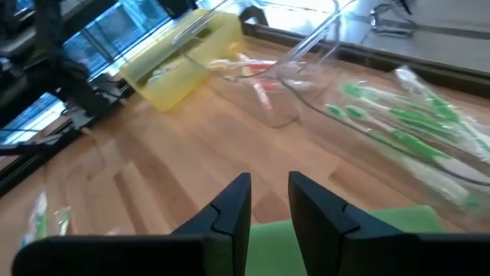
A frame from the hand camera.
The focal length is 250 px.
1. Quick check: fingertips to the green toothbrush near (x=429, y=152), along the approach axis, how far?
131 mm
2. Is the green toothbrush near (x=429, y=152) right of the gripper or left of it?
right
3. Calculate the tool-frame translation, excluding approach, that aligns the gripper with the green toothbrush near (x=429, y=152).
right: 170 mm, down: 46 mm
